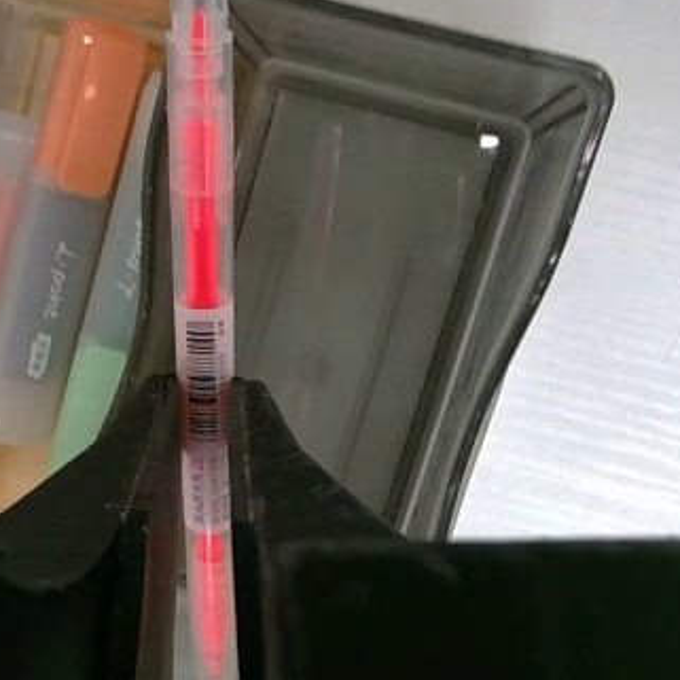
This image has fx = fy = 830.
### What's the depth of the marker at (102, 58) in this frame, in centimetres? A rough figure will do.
21 centimetres.

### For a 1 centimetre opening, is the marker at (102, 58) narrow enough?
Nope.

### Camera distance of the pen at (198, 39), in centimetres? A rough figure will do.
11 centimetres.

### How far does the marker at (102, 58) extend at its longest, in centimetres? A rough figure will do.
12 centimetres.

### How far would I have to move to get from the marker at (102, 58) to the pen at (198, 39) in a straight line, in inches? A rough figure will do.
4 inches.

